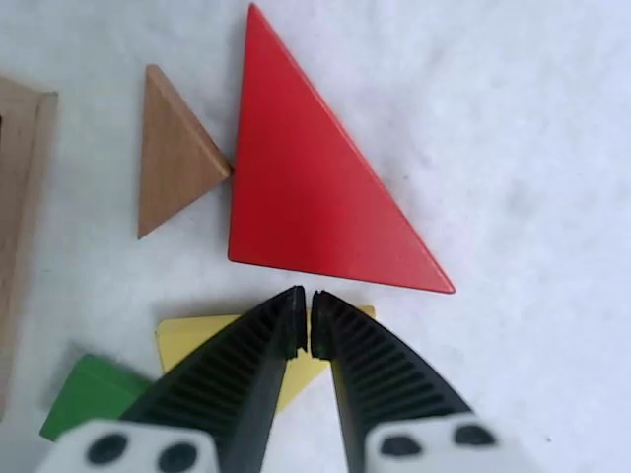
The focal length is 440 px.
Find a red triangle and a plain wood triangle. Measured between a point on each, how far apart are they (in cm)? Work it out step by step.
Red triangle: at (314, 211), depth ≈ 11.9 cm
Plain wood triangle: at (182, 162), depth ≈ 11.6 cm
Difference in the image plane ≈ 3.6 cm
Depth difference = 11.9 - 11.6 = 0.3 cm
Distance = sqrt(difference in the image plane^2 + depth difference^2) = sqrt(3.6^2 + 0.3^2) = 3.6 cm
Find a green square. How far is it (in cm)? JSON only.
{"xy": [100, 389], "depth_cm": 14.0}
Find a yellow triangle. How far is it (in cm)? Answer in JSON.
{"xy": [178, 335], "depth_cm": 13.5}
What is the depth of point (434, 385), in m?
0.091
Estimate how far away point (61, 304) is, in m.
0.141
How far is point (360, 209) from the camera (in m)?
0.119
